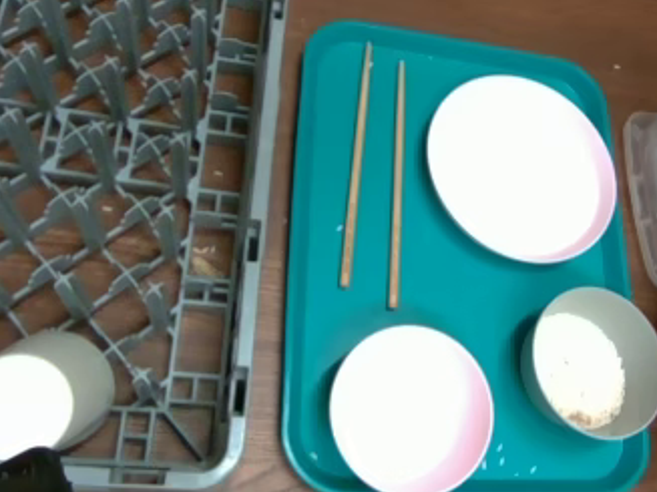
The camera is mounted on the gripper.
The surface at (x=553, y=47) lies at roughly 65.8 cm from the camera.
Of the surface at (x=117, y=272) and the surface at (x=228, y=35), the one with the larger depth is the surface at (x=228, y=35).
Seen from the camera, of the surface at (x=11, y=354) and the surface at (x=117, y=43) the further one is the surface at (x=117, y=43).
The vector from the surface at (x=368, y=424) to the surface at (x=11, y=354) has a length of 23.3 cm.
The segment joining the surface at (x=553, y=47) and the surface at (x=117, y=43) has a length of 42.1 cm.
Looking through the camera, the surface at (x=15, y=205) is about 46.5 cm away.
